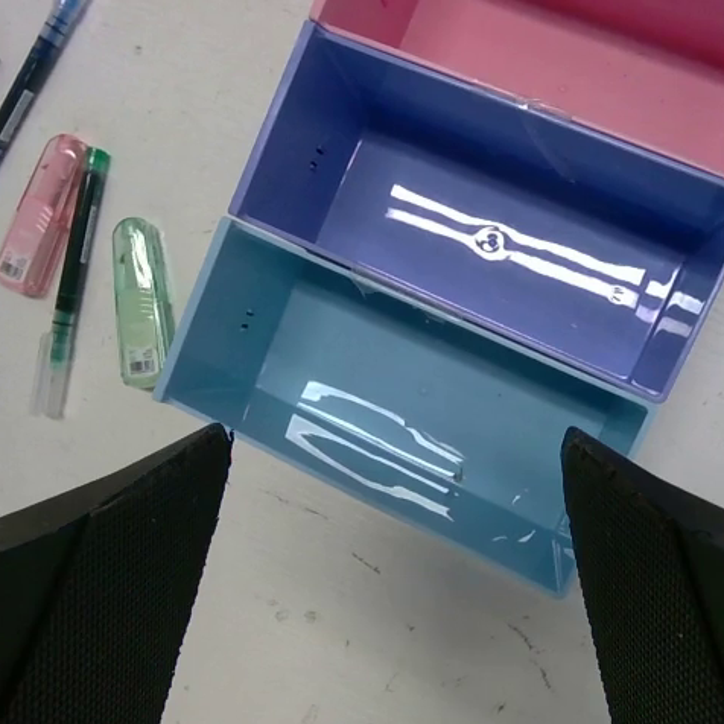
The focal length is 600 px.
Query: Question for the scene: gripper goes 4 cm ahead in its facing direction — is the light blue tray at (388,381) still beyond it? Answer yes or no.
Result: Yes.
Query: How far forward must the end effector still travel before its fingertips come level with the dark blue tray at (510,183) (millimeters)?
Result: 154 mm.
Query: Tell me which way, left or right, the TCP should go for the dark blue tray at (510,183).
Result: Right.
